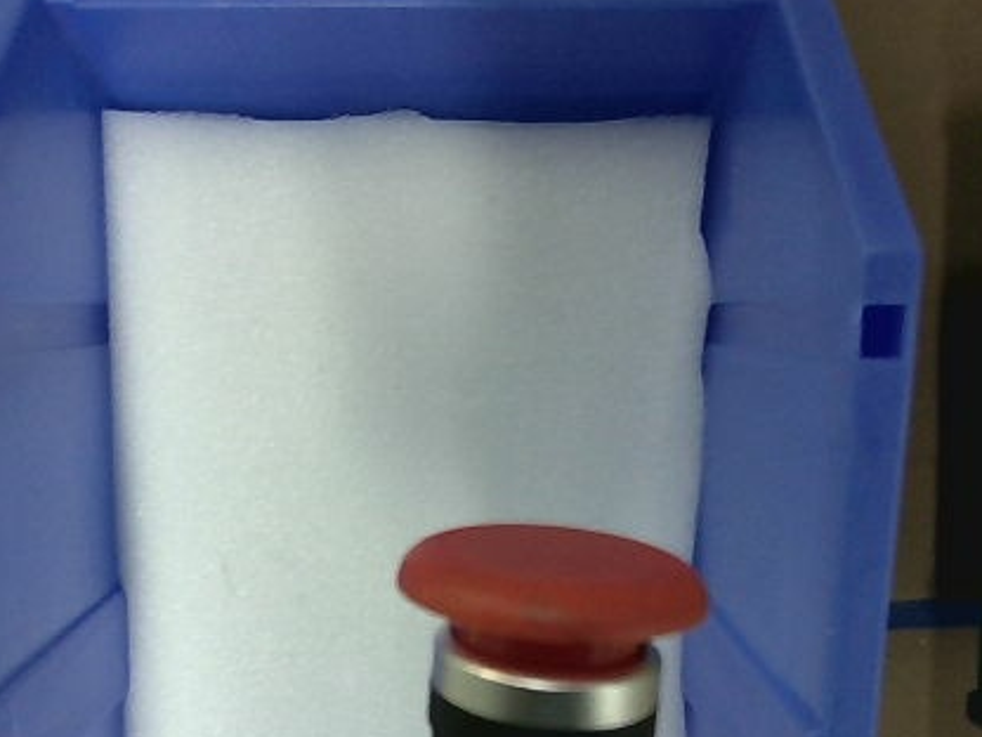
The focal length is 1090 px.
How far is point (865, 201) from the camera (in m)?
0.213
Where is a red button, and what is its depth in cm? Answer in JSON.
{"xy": [534, 596], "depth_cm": 13.6}
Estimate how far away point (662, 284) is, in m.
0.313
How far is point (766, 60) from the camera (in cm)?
26.4
